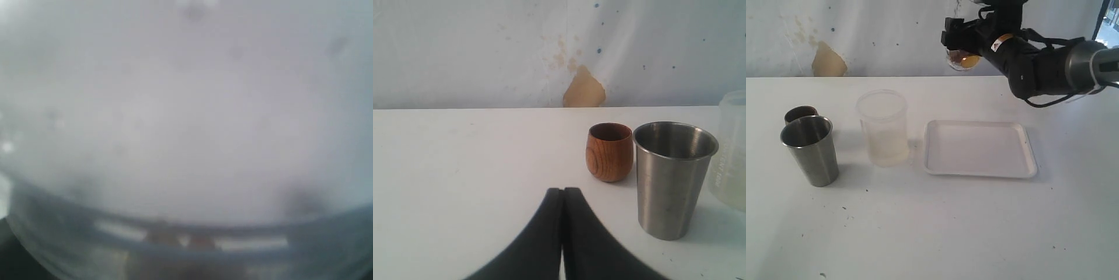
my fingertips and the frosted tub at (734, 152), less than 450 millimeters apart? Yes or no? Yes.
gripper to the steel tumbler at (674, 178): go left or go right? right
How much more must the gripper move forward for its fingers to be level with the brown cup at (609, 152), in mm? 267
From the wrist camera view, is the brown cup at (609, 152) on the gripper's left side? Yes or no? No.
